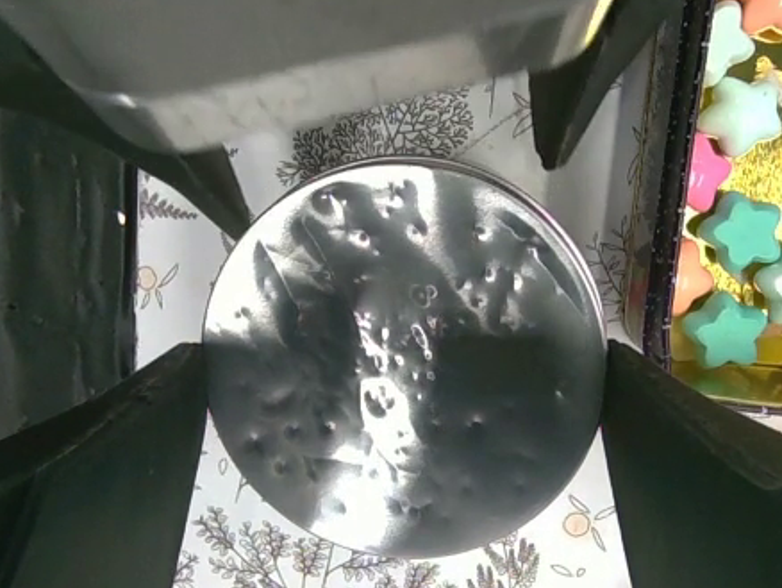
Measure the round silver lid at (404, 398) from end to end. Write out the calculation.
Physical size: about 8.0 cm
Endpoints: (404, 159), (404, 556)
Size in pixels = 556 - 159 = 397 px
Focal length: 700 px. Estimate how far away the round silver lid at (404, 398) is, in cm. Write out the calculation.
Depth = focal length * physical size / size in pixels = 700 * 8.0 / 397 = 14.1 cm
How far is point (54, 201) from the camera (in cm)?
25.7
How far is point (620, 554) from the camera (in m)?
0.247
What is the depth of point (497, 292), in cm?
13.2
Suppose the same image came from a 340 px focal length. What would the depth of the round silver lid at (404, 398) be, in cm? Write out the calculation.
Depth = focal length * physical size / size in pixels = 340 * 8.0 / 397 = 6.9 cm
